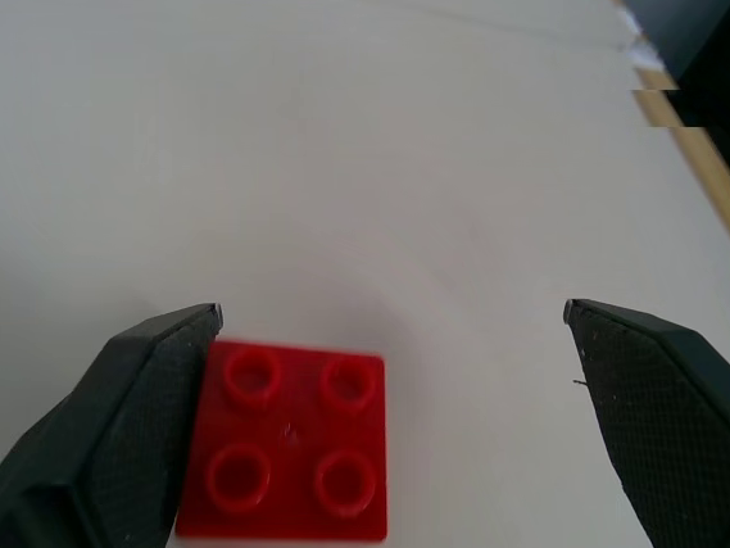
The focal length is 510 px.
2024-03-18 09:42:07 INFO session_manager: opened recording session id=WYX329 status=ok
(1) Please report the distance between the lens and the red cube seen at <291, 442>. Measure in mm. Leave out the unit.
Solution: 87
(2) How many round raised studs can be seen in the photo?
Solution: There are four round studs.
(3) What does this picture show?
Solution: A red toy building brick sits on a pale surface beside one of the dark fingers of a gripper.
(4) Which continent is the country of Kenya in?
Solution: Africa
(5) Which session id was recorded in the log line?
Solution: The session id is WYX329.
